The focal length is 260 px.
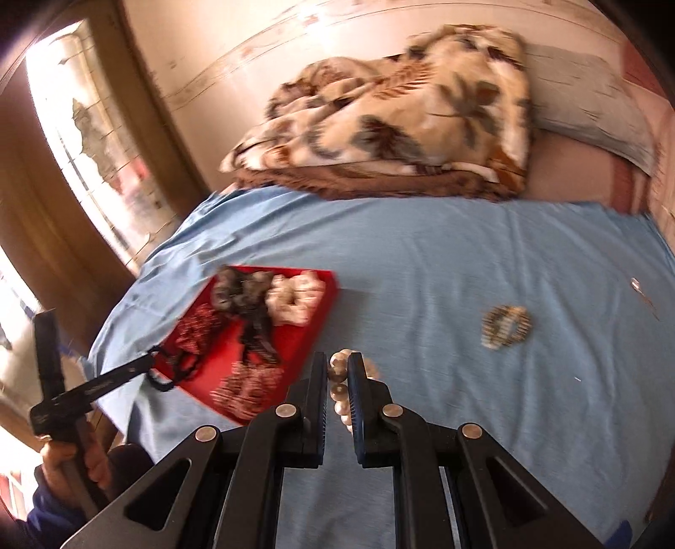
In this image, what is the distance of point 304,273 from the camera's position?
36.8cm

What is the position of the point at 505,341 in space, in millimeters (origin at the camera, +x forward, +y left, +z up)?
(243, -195, -56)

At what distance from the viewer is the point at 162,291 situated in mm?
538

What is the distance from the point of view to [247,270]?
0.426 meters

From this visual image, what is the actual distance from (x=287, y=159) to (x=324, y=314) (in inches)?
16.98

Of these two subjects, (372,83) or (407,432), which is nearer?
(407,432)

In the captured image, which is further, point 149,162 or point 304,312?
point 149,162

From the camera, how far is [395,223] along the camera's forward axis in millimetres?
461

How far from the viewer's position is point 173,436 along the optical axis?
0.265 meters

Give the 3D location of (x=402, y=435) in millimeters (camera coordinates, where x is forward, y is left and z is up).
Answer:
(67, -21, -43)

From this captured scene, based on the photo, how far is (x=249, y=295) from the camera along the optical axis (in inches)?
14.13

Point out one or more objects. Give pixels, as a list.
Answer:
- pearl bracelet (340,391)

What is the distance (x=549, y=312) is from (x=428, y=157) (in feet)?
1.177

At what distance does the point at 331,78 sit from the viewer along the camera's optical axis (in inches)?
22.95

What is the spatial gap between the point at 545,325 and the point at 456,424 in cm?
17.0

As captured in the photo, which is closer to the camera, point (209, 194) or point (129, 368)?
point (129, 368)

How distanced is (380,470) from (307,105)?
2.676ft

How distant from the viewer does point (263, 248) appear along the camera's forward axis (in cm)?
52.0
